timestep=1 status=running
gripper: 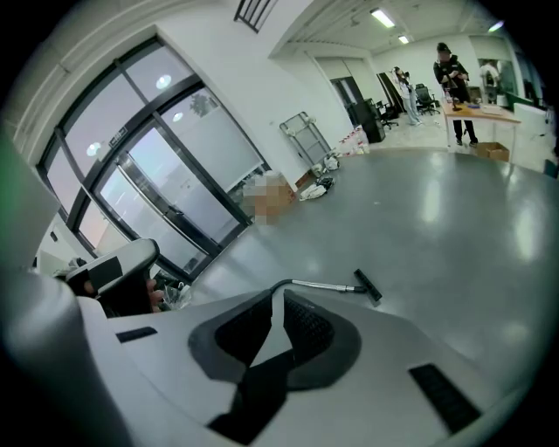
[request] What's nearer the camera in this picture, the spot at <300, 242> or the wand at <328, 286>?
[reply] The wand at <328, 286>
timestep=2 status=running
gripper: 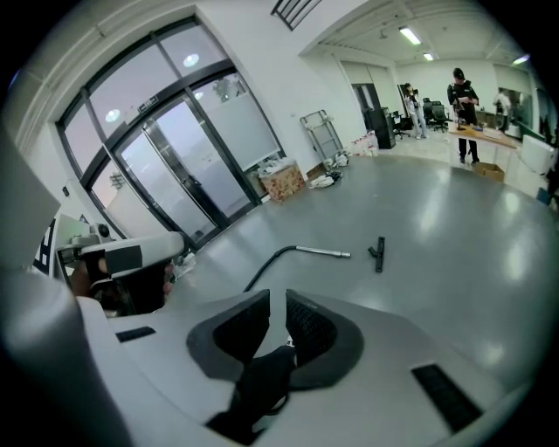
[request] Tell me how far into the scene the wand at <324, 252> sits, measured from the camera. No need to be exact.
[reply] About 106 cm
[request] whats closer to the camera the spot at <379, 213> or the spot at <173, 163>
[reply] The spot at <379, 213>
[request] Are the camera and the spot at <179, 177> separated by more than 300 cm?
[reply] No
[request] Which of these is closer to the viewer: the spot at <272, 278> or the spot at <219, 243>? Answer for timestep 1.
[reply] The spot at <272, 278>
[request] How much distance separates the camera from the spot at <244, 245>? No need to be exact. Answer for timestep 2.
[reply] About 173 cm
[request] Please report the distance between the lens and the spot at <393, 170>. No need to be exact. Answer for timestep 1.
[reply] About 123 cm
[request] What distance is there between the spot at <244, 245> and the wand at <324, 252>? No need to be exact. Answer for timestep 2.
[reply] About 107 cm
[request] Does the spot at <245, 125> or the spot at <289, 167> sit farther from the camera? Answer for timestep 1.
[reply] The spot at <289, 167>
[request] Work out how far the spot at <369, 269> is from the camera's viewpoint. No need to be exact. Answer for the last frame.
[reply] About 77 cm
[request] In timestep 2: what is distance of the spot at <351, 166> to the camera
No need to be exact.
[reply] About 212 cm
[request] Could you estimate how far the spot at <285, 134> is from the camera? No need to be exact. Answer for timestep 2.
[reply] About 202 cm
